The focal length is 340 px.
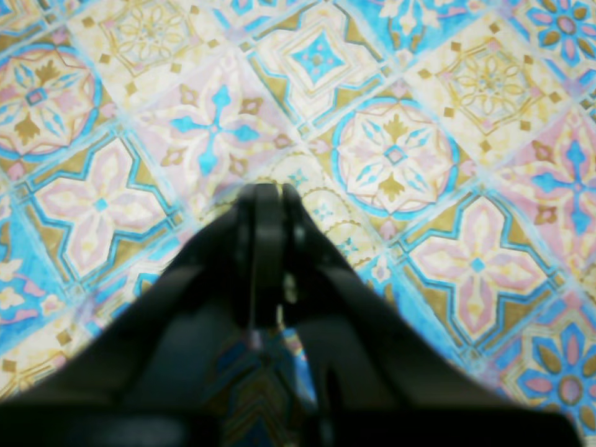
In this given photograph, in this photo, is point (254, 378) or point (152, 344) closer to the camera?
point (152, 344)

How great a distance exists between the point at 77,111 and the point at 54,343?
0.500 ft

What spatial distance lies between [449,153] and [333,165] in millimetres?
80

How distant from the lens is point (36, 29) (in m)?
0.228

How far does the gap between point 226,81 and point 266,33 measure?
1.89 inches

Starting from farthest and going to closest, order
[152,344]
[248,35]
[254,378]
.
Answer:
[248,35] > [254,378] > [152,344]

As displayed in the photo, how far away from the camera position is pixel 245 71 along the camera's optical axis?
0.238 meters

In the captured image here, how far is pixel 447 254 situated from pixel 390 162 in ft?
0.229

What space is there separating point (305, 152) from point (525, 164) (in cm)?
15.0

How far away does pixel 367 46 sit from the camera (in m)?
0.252

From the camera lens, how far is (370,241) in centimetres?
22.2

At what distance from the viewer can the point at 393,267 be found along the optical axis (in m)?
0.220

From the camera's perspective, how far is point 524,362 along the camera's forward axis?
0.216 metres

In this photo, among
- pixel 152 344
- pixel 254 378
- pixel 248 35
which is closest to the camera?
pixel 152 344

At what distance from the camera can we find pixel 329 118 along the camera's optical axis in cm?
23.7

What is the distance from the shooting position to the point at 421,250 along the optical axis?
0.224 meters

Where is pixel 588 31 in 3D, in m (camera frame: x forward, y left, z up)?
(0.271, -0.217, 0.144)

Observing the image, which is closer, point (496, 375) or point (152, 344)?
point (152, 344)

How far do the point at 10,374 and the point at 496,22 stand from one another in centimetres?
40.8

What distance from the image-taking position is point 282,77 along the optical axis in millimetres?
240

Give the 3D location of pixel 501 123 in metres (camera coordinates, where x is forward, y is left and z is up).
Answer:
(0.249, -0.141, 0.069)

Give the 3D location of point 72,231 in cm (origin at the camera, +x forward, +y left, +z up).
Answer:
(20.3, 14.4, -0.5)
